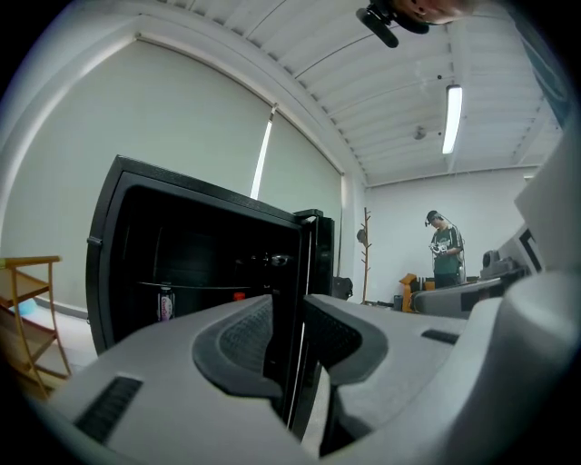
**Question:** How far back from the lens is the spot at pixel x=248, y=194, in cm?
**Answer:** Its depth is about 102 centimeters.

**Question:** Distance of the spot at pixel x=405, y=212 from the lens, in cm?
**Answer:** The depth is 241 centimeters.

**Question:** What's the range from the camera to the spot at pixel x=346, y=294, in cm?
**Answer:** The camera is 164 centimeters from the spot at pixel x=346, y=294.

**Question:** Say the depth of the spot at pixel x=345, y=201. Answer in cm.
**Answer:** It's 237 centimeters away.

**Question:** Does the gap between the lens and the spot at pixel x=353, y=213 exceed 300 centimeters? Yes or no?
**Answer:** No

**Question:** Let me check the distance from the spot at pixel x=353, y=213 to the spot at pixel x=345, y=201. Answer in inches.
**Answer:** Straight line: 12 inches.

